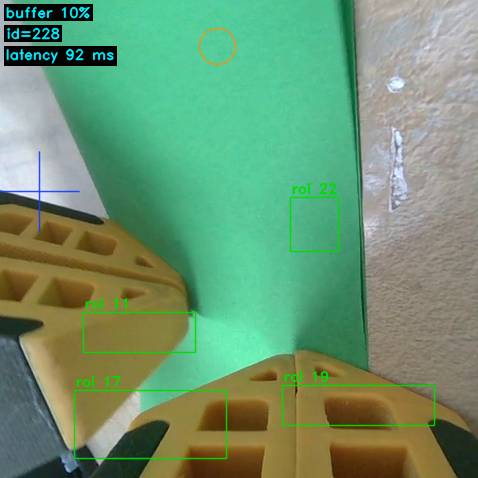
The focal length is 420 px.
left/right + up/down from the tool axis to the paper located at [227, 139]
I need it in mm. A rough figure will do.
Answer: 15 mm left, 49 mm up
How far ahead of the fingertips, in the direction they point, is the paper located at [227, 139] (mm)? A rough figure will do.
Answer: roughly 13 mm
